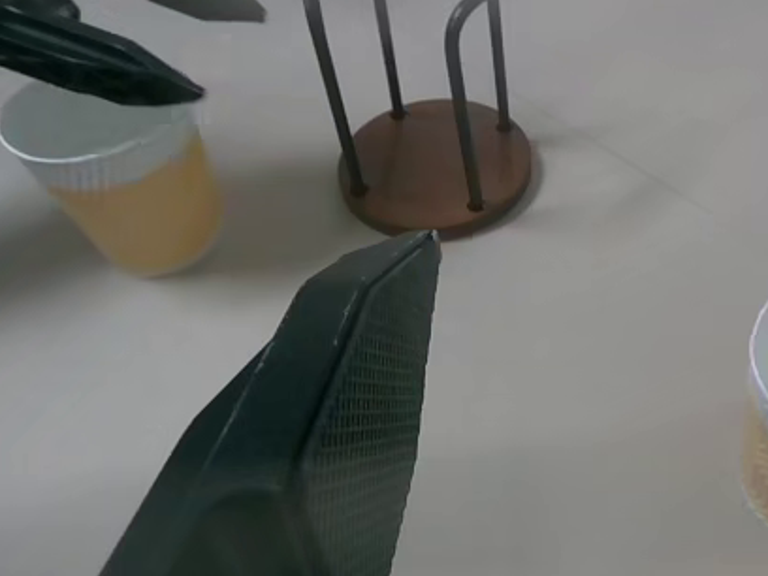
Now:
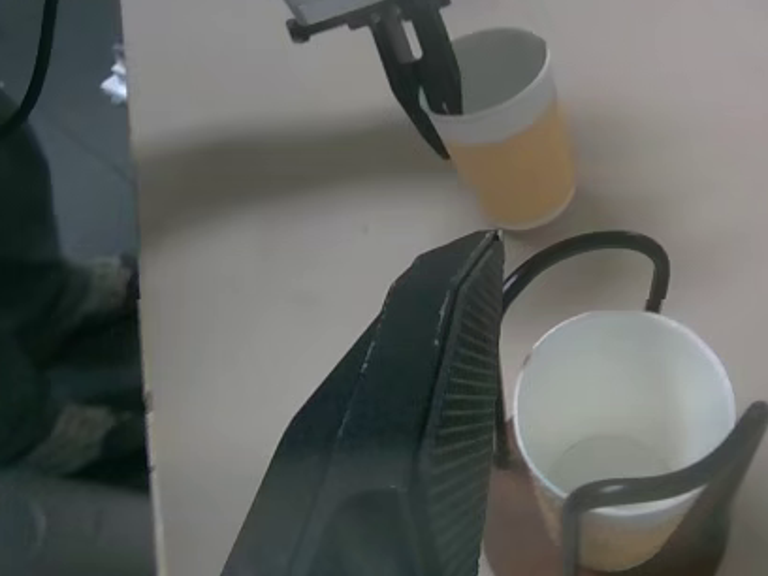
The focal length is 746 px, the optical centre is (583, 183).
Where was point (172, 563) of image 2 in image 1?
out of view
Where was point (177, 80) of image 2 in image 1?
out of view
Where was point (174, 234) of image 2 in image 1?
out of view
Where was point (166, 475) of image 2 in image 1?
out of view
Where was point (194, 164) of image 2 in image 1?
out of view
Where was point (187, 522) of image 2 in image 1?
out of view
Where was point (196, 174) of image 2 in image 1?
out of view
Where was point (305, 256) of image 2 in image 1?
out of view
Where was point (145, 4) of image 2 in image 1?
out of view
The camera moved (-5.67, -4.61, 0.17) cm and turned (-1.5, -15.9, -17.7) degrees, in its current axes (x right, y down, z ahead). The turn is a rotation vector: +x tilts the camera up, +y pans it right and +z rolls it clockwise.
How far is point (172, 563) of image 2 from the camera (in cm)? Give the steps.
In image 1: out of view, so can't triangulate
Estimated depth: about 29.0 cm
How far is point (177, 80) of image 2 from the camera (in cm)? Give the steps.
In image 1: out of view, so can't triangulate
Estimated depth: about 48.6 cm
